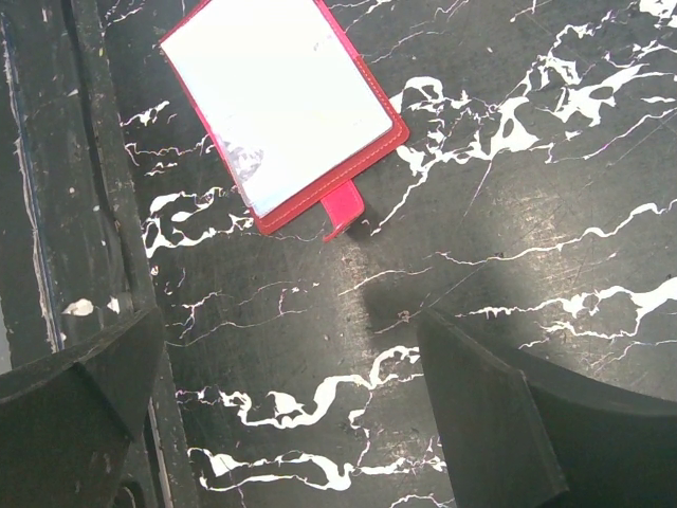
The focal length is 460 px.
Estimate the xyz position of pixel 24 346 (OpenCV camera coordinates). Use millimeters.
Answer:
(-251, 74, 342)

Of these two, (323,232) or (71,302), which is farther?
(71,302)

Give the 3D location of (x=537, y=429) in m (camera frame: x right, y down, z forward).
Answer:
(0.033, 0.029, 0.078)

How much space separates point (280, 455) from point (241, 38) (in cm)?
25.9

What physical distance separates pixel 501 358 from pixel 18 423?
0.297 ft

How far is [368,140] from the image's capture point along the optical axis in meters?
0.256

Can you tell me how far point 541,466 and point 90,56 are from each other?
39.0 cm

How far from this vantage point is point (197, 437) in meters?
0.294

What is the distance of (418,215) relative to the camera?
10.05 inches

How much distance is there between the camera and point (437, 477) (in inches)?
9.75

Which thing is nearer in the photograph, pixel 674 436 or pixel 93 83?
pixel 674 436

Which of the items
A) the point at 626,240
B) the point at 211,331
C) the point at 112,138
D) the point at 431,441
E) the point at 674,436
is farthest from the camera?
the point at 112,138

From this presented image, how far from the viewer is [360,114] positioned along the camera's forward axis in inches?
10.19

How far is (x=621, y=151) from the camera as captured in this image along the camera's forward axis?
22.8cm

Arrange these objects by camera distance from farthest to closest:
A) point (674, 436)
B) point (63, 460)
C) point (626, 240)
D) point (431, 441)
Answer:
1. point (431, 441)
2. point (626, 240)
3. point (63, 460)
4. point (674, 436)

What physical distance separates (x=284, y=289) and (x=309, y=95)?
0.379 ft

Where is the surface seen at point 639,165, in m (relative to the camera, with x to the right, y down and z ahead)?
(0.139, -0.041, 0.226)

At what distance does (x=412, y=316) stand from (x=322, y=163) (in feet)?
0.326

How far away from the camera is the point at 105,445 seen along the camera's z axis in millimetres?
101

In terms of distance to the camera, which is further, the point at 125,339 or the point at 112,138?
the point at 112,138

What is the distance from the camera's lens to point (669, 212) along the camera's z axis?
222 millimetres

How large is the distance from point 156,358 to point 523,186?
19.3 centimetres

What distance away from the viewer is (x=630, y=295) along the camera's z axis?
225 millimetres
